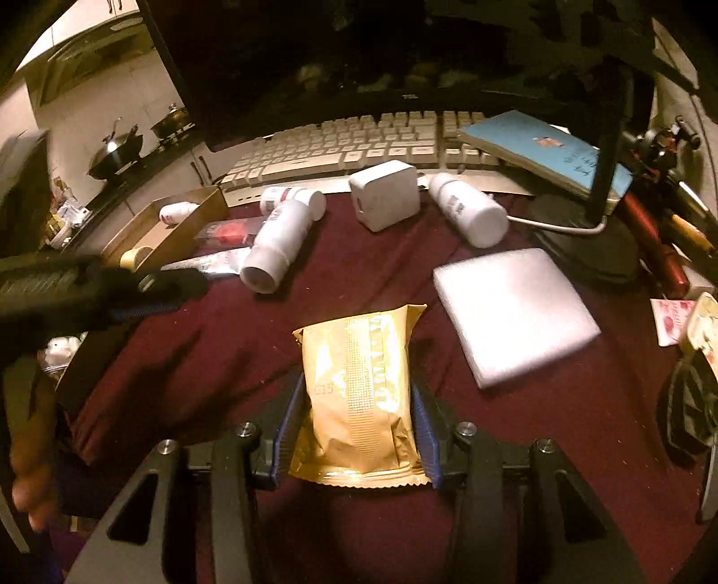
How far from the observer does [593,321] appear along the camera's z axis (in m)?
0.107

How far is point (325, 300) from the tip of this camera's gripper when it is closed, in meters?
0.063

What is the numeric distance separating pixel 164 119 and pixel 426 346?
5.033 feet

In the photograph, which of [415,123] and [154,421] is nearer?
[154,421]

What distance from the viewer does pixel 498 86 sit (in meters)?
0.226

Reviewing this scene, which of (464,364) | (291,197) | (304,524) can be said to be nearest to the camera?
(304,524)

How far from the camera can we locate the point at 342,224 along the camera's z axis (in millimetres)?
227

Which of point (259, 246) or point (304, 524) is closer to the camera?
point (304, 524)

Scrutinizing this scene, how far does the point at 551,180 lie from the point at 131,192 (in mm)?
1187

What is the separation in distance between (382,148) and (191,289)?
234 mm

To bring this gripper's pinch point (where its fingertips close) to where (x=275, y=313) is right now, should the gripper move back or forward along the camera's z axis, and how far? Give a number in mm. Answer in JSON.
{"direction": "forward", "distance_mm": 47}

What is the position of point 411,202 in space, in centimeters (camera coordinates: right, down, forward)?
(4.4, -8.1, 20.9)

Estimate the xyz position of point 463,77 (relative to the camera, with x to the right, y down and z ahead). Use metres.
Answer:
(0.131, -0.276, 0.233)

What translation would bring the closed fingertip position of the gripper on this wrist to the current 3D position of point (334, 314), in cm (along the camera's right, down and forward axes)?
(-1.4, -3.1, 3.6)

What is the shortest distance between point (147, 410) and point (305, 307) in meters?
0.138

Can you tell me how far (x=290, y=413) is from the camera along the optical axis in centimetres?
8.7

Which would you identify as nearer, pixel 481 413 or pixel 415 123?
pixel 481 413

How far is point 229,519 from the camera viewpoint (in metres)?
0.043

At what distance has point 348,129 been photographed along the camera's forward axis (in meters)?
0.308

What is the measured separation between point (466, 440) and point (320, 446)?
0.181ft

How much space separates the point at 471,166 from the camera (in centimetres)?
23.3

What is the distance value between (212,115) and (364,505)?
0.526 meters

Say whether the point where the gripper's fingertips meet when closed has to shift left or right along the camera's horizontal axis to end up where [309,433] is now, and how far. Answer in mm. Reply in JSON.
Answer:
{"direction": "left", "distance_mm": 19}

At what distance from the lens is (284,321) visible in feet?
0.558

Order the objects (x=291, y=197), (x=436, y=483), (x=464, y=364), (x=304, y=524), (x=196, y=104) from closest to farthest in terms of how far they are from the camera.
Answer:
(x=436, y=483)
(x=304, y=524)
(x=464, y=364)
(x=291, y=197)
(x=196, y=104)

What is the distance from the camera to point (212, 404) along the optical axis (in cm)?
14.0

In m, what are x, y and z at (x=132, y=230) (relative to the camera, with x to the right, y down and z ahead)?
(-0.361, -0.119, 0.327)
